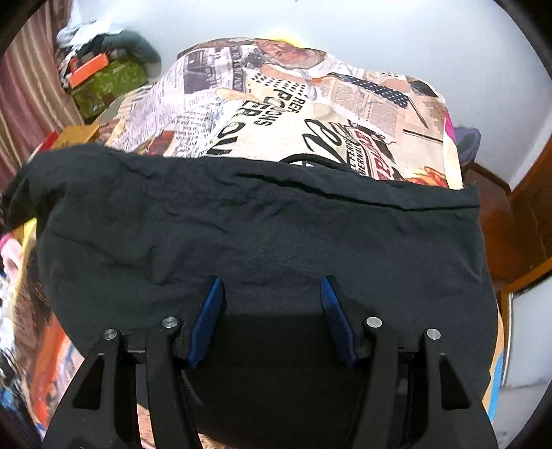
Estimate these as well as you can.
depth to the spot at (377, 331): 66 mm
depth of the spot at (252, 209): 147 mm
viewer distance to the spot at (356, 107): 367 mm
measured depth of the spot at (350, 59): 846 mm
